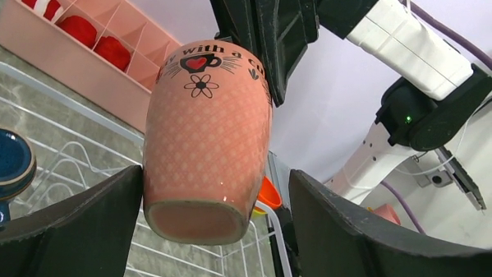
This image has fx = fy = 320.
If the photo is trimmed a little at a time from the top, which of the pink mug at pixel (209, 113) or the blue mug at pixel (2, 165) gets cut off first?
the pink mug
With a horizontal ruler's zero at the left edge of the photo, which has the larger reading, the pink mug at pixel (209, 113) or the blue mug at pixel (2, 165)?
the pink mug
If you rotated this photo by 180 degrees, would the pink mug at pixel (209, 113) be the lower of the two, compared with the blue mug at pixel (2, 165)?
yes
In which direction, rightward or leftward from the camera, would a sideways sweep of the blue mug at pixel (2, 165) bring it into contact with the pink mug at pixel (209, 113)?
rightward
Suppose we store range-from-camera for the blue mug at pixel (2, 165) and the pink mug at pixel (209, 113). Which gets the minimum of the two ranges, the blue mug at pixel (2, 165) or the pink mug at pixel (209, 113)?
the pink mug
